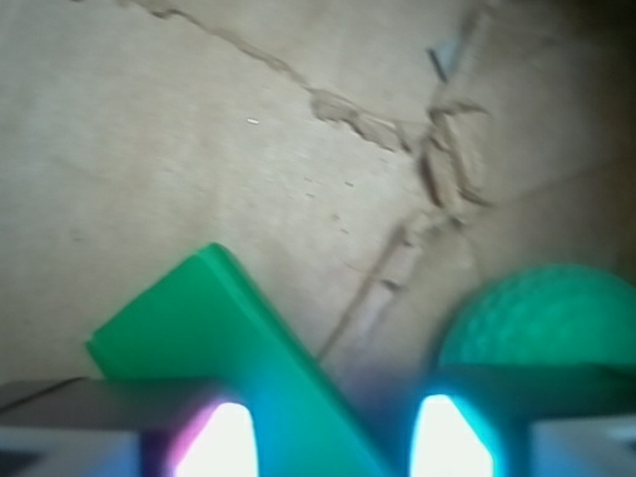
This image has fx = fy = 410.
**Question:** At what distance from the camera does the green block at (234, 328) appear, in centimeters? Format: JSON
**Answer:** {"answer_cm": 7.0}

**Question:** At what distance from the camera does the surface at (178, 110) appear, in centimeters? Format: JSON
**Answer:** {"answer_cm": 8.5}

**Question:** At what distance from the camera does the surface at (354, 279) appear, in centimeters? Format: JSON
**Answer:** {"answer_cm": 8.8}

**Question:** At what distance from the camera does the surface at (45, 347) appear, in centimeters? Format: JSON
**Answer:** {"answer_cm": 7.8}

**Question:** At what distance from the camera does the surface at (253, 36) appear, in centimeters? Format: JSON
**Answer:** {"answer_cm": 8.8}

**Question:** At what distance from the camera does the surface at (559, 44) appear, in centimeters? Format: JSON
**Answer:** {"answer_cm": 9.1}

